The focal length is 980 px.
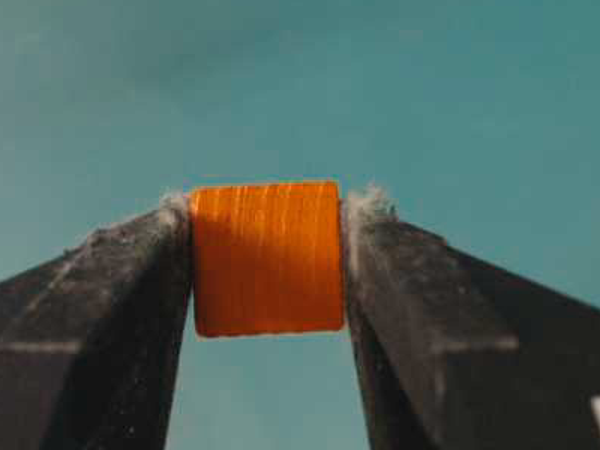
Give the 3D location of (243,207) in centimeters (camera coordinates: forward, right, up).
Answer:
(13.8, -0.8, 0.2)

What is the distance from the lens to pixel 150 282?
11.5 cm

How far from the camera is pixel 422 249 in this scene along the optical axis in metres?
0.126

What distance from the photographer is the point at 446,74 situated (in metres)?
0.361

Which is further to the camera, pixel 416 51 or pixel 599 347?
pixel 416 51

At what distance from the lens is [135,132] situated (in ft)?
1.144

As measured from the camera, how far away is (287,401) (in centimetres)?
34.0

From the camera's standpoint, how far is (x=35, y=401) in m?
0.079

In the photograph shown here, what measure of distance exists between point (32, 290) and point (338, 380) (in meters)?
0.244

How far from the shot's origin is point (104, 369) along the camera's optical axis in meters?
0.094

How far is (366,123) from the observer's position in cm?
35.6

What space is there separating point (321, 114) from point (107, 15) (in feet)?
0.285

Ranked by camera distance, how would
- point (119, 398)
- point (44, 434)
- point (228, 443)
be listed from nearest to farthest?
point (44, 434)
point (119, 398)
point (228, 443)

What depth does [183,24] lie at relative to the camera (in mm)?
356

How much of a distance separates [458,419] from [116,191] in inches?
10.70

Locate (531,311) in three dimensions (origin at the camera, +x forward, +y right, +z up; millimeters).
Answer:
(104, 24, -9)

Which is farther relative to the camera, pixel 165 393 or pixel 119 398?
pixel 165 393

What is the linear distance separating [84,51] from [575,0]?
18.5 centimetres

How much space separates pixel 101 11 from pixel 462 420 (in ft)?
0.976

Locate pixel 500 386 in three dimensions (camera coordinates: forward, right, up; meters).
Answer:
(0.085, 0.017, -0.014)

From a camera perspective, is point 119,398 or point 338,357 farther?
point 338,357

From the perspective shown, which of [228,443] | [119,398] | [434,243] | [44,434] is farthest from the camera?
[228,443]
